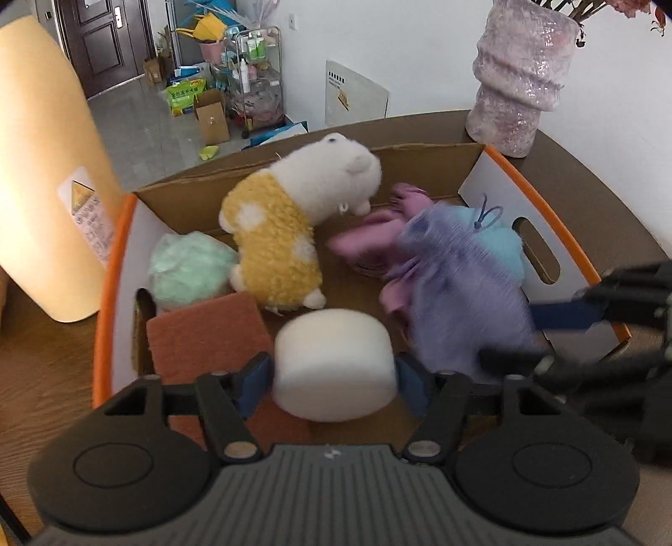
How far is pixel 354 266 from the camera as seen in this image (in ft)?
0.77

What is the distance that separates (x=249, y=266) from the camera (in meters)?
0.20

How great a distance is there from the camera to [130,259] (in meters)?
0.18

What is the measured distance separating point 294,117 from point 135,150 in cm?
122.0

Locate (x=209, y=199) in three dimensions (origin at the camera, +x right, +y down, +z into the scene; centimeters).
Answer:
(-10.1, -6.5, 23.4)

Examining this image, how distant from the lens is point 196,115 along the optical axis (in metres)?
1.51

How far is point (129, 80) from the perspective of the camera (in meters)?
2.77

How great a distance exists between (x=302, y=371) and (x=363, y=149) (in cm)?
15.9

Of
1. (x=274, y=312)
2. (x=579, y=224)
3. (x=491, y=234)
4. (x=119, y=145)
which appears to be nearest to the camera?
(x=274, y=312)

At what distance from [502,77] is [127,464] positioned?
46.7cm

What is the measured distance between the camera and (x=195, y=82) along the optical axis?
1831mm

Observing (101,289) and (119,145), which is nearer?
(101,289)

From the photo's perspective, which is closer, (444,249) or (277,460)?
(277,460)

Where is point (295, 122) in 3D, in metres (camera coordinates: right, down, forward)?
(-0.226, -0.901, 1.626)

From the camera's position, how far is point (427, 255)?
173 mm

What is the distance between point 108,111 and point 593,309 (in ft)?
12.50

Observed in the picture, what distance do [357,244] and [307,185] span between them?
5.1 cm

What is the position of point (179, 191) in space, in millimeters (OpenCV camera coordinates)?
(-123, -71, 221)

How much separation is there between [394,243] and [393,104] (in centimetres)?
88.2

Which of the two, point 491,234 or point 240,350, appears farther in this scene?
point 491,234

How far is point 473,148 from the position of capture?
26.6 cm

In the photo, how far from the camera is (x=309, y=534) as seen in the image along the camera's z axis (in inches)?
1.41

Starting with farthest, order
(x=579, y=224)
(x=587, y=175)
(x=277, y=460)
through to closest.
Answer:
(x=587, y=175)
(x=579, y=224)
(x=277, y=460)
